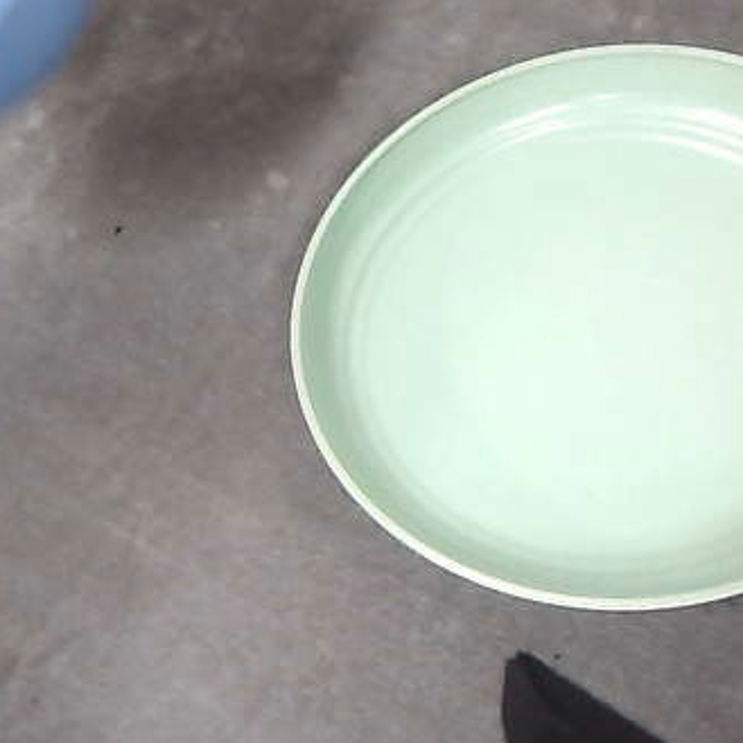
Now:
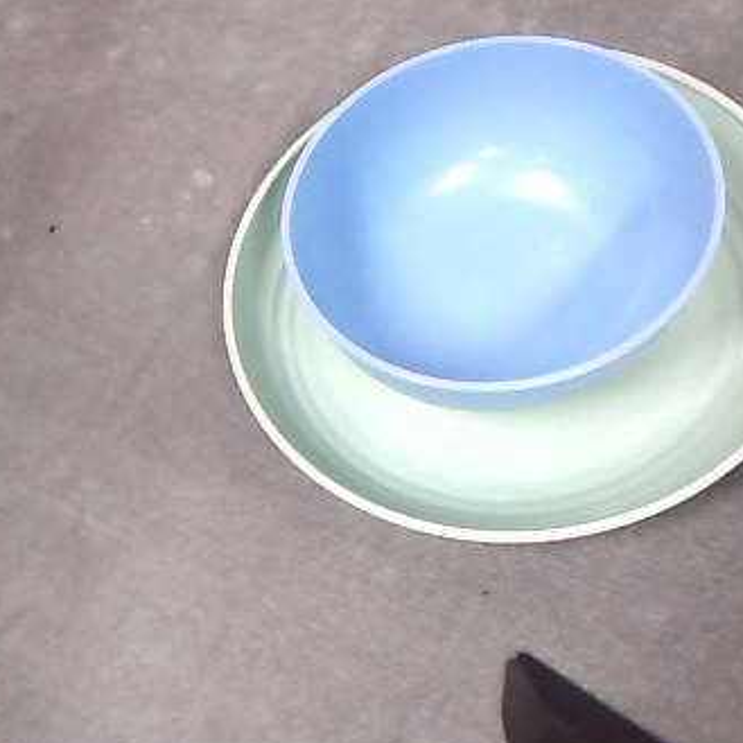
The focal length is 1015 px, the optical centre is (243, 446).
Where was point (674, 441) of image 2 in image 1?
out of view
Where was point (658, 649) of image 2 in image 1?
out of view
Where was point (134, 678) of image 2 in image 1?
[179, 717]
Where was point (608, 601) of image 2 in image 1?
[693, 677]
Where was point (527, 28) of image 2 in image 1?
[642, 26]
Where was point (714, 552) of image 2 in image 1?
out of view
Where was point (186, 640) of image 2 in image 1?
[234, 680]
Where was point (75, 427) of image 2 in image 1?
[132, 444]
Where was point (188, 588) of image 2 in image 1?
[239, 625]
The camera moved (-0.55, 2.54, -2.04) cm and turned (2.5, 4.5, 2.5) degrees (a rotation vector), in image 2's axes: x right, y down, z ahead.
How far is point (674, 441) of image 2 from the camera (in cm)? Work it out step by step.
Match in image 1: out of view, so can't triangulate
Depth by eye ≈ 32.9 cm
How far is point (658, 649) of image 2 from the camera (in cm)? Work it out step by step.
Match in image 1: out of view, so can't triangulate
Depth by eye ≈ 31.1 cm
